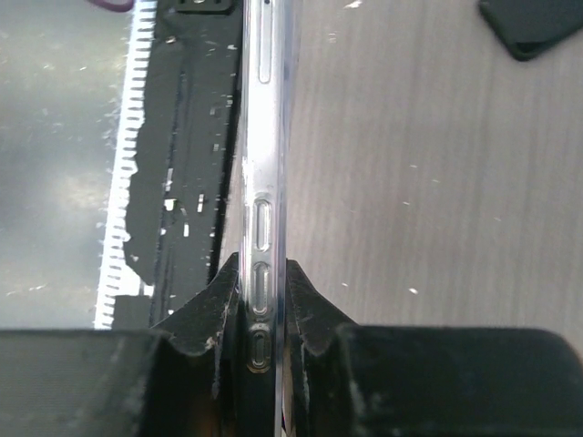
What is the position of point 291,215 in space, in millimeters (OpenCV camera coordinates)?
(-1, -3, 392)

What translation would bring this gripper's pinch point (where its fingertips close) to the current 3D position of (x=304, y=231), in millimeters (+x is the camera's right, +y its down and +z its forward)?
(23, -4, 239)

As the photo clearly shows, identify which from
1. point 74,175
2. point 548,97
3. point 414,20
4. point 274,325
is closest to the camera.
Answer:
point 274,325

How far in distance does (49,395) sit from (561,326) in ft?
1.34

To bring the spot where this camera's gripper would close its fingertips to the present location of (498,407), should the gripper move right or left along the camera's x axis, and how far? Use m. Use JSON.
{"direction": "right", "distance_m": 0.027}

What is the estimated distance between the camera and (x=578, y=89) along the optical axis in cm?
34.4

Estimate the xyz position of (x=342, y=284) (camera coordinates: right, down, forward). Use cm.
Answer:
(4.8, 6.3, 38.0)

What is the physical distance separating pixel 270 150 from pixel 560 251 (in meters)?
0.35

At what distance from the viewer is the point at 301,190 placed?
390 millimetres

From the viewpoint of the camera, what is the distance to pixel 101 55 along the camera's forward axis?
43.4cm

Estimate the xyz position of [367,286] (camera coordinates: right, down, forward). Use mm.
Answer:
(71, 64, 376)

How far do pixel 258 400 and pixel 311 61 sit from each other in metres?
0.36

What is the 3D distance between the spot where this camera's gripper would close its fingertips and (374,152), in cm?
25.7

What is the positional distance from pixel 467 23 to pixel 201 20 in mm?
261

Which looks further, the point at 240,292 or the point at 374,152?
the point at 374,152

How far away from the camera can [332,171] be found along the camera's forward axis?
38.4 centimetres

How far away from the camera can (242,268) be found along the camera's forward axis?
0.298 feet

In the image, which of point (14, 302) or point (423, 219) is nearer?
point (423, 219)

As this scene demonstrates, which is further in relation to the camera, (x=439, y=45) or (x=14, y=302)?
(x=14, y=302)

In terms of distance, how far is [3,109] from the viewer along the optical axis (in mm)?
459

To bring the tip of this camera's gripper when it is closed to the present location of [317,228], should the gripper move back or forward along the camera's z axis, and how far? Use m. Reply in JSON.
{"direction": "forward", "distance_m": 0.237}

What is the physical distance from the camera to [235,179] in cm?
40.4

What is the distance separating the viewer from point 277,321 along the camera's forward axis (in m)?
0.09

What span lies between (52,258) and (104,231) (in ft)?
0.25

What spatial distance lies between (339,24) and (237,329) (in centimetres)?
36.9

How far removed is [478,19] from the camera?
1.182 feet

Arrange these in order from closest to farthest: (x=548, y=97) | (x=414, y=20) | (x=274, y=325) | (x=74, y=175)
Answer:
(x=274, y=325), (x=548, y=97), (x=414, y=20), (x=74, y=175)
